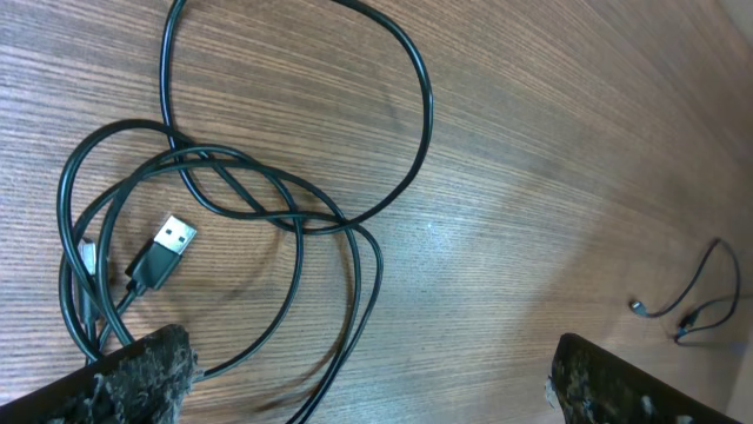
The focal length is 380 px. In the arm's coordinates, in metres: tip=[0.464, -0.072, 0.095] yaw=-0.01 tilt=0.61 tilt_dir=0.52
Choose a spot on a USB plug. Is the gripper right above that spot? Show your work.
USB plug: pixel (155, 263)
Where the gripper would land: (260, 250)
Offset right in the picture ≈ -0.044 m
Offset up in the picture ≈ 0.003 m
Picture right, in the arm's axes = (cos(yaw), sin(yaw)) = (cos(-0.01), sin(-0.01)) = (1.000, -0.010)
Picture up, in the arm's axes = (-sin(yaw), cos(yaw)) = (0.010, 1.000)
Move = offset right × picture right + offset up × picture up = -0.044 × (1.000, -0.010) + 0.003 × (0.010, 1.000) = (-0.044, 0.003) m
Goal = tip + move = (0.464, -0.072) + (-0.044, 0.003) = (0.420, -0.069) m
Distance to move = √((-0.044)² + 0.003²) = 0.044 m
Lined up (within 0.02 m)? 0.044 ≥ 0.02, so no
